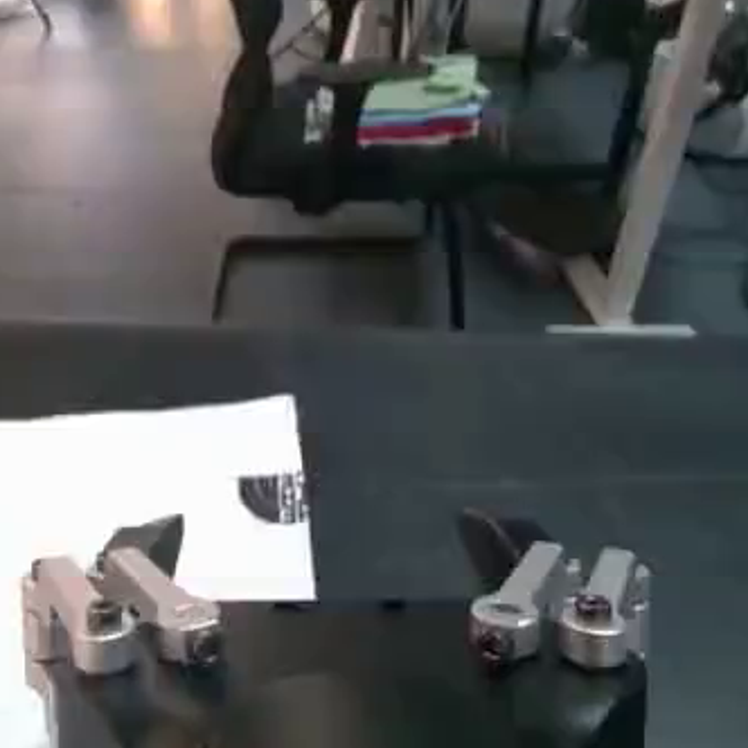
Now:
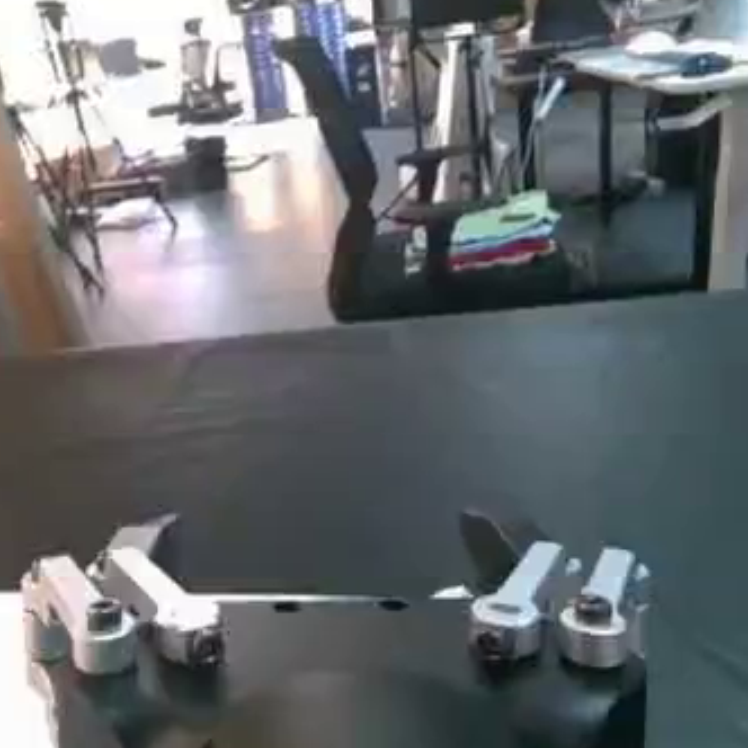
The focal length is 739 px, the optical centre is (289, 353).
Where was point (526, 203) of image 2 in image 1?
[451, 71]
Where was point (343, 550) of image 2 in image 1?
out of view
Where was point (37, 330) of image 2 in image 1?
out of view
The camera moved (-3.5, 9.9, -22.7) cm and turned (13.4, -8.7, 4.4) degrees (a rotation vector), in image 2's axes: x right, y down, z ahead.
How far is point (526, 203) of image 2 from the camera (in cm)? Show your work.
Same point in image 1: (451, 71)
Lens distortion: small
Corrected for the turn = (451, 71) rotated by (-13.4, 8.7, -4.4) degrees = (544, 233)
Shift in y = 233 - 203 = 30 px
Pixels from centre = 233 - 353 = -120 px
Depth = (focal length * move down - pixels from centre * move ahead) / shift = (739 * 9.9 - (-120) * (-22.7)) / 30 = (7316.1 - 2724) / 30 = 4592.1 / 30 = 153.1 cm
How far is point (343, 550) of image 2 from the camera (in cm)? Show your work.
Same point in image 1: out of view, so can't triangulate
Depth by eye: about 36.1 cm
